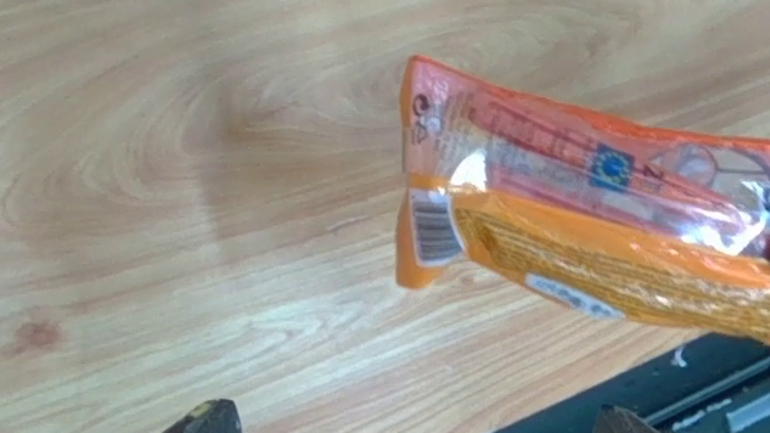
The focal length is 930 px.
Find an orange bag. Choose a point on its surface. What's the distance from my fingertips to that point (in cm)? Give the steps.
Where the fingertips would meet: at (417, 427), depth ≈ 14.9 cm
Orange bag: at (615, 211), depth ≈ 27.3 cm
Forward = object depth − fingertip depth = 27.3 − 14.9 = 12.4 cm
Right of the fingertips ≈ 5.7 cm
Down from the fingertips ≈ -4.7 cm
Straight-line distance = √(forward² + right² + down²) = √(12.4² + 5.7² + (-4.7)²) = 14.4 cm
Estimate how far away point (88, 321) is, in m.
0.36
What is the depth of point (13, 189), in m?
0.35
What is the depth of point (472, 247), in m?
0.29
